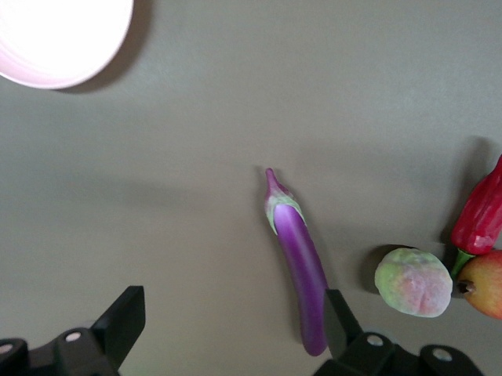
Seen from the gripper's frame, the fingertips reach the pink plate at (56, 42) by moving 20 centimeters to the left, 20 centimeters up and 17 centimeters forward.
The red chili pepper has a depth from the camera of 33 centimeters.
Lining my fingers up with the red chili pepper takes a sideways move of 26 centimeters to the right.
